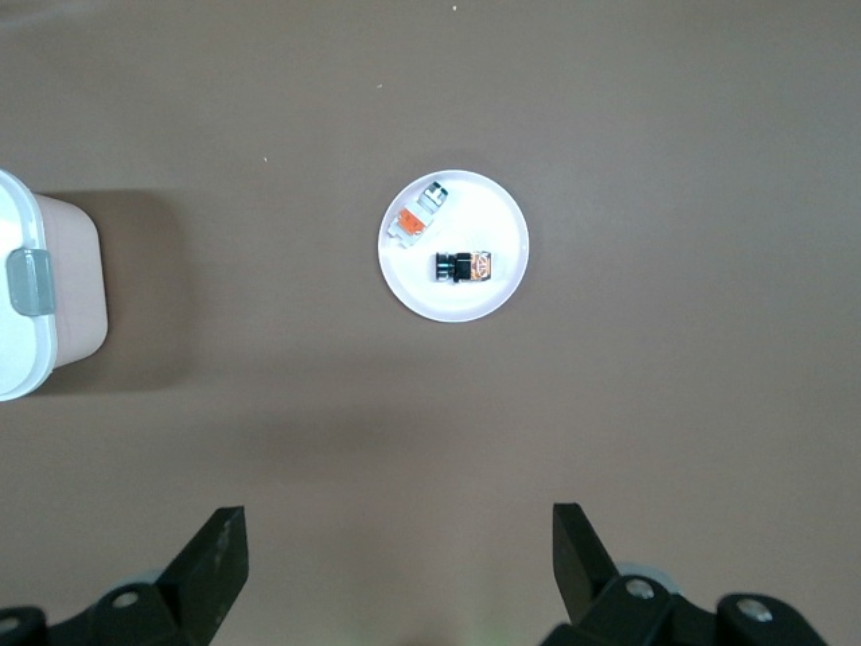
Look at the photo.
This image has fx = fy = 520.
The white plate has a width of 18.3 cm.
